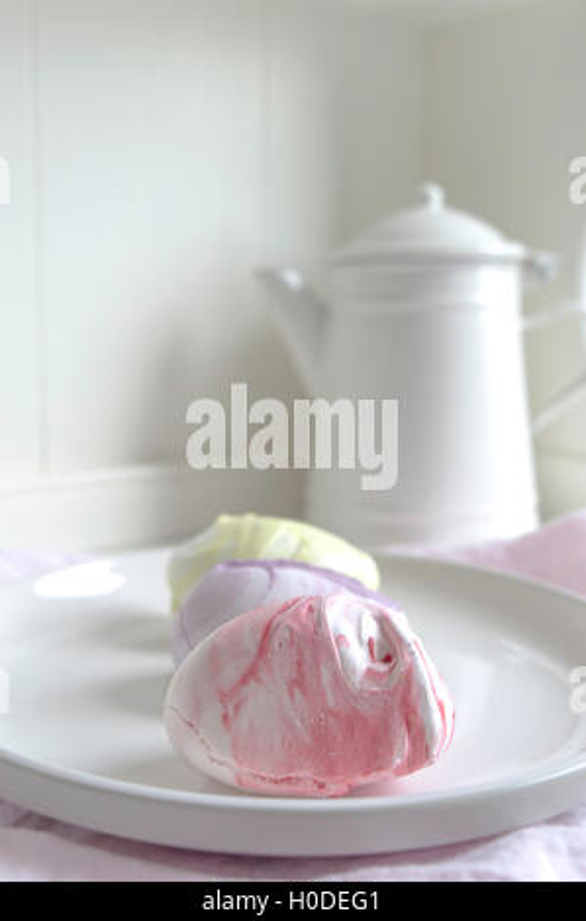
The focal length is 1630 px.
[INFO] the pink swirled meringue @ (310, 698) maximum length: 92 millimeters.
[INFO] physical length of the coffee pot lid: 99 millimeters.
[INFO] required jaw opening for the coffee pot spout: 27 millimeters.
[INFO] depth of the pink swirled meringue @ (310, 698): 529 millimeters.
